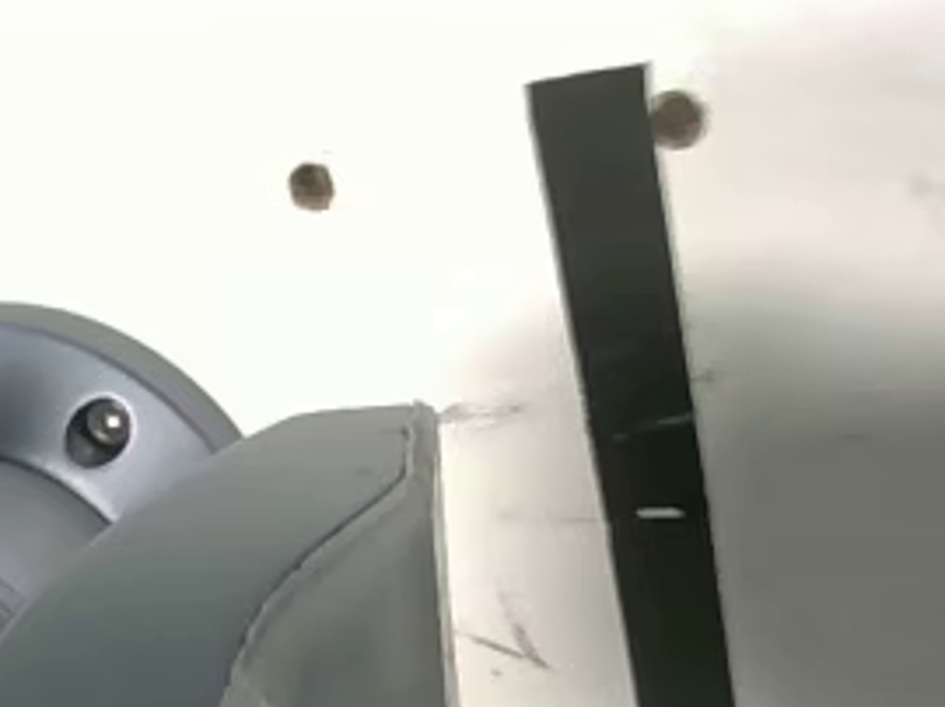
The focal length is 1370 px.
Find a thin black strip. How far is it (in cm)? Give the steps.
Pixel: (645, 428)
Endpoints: (589, 445), (693, 429)
Size in pixels = sqrt((693 - 589)**2 + (445 - 429)**2) = 105 px
Actual size ~ 1.9 cm
Depth = focal length * actual size / size in pixels = 1370 * 1.9 / 105 = 24.8 cm
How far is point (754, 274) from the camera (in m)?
0.232
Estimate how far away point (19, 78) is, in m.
0.243
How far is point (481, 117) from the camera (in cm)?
22.9
